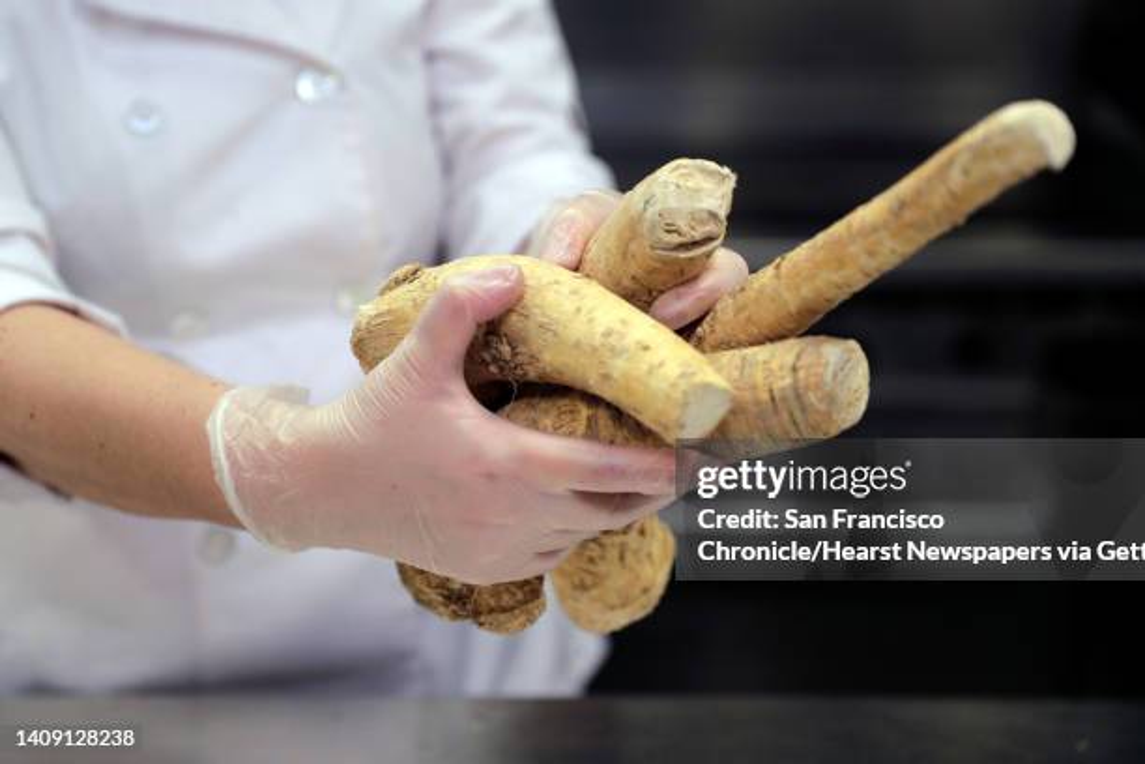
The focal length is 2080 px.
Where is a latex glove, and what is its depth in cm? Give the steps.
Location: (425, 461)
Endpoints: (212, 442), (672, 480)
Size in pixels = √((672 − 212)² + (480 − 442)²) = 462 px
Physical size ≈ 18.4 cm
Distance = focal length × physical size / size in pixels = 2080 × 18.4 / 462 = 82.8 cm
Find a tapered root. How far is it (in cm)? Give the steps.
Location: (891, 225)
Endpoints: (700, 349), (1063, 117)
Size in pixels = √((1063 − 700)² + (349 − 117)²) = 431 px
Physical size ≈ 15.4 cm
Distance = focal length × physical size / size in pixels = 2080 × 15.4 / 431 = 74.3 cm
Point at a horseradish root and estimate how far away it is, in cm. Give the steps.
Location: (637, 276)
Endpoints: (461, 617), (700, 160)
Size in pixels = √((700 − 461)² + (617 − 160)²) = 516 px
Physical size ≈ 20.1 cm
Distance = focal length × physical size / size in pixels = 2080 × 20.1 / 516 = 81.0 cm
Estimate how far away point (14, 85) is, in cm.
99.2
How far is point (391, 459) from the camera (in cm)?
82.4
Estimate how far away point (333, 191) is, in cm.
104.5
